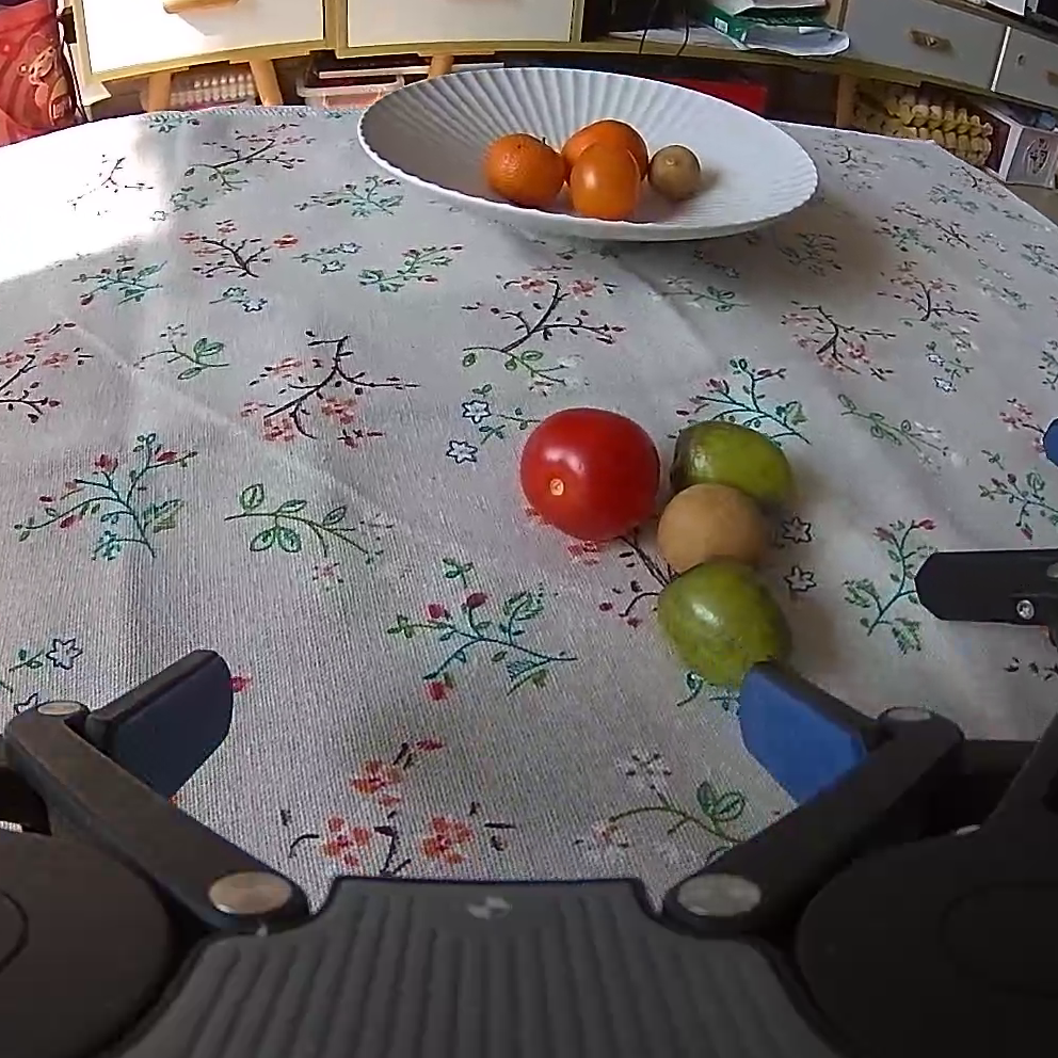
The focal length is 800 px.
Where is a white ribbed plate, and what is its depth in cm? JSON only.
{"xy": [425, 132], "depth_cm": 35.6}
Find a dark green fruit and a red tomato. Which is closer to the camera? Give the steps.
Dark green fruit: pixel (721, 619), depth ≈ 16.8 cm
Red tomato: pixel (591, 465), depth ≈ 19.6 cm
Comparison: 16.8 < 19.6
Answer: dark green fruit
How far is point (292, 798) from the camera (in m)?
0.151
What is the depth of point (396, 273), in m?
0.307
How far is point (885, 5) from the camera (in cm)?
117.7
